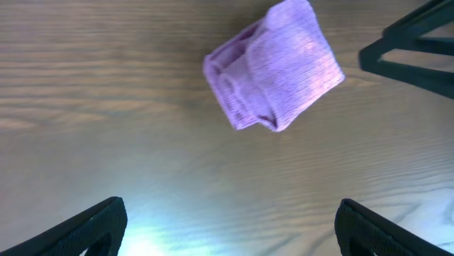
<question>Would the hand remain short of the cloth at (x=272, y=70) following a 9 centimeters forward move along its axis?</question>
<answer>Yes.</answer>
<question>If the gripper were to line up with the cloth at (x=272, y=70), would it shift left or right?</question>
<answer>Right, that's it.</answer>
